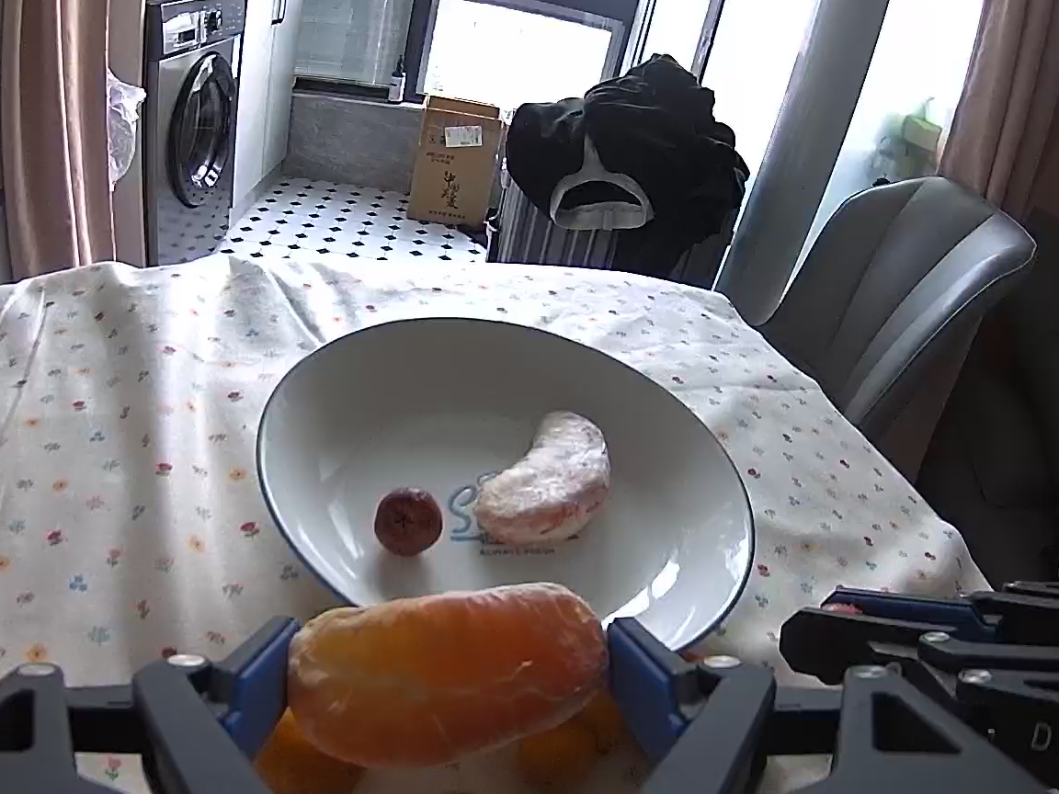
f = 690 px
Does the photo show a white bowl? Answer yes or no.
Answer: Yes
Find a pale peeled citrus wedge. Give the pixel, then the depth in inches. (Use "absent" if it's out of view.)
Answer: (544, 479), 11.4in
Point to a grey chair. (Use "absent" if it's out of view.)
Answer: (898, 286)
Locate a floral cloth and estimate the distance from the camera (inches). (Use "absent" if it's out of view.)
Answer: (6, 451), 10.6in
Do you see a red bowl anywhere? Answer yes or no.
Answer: No
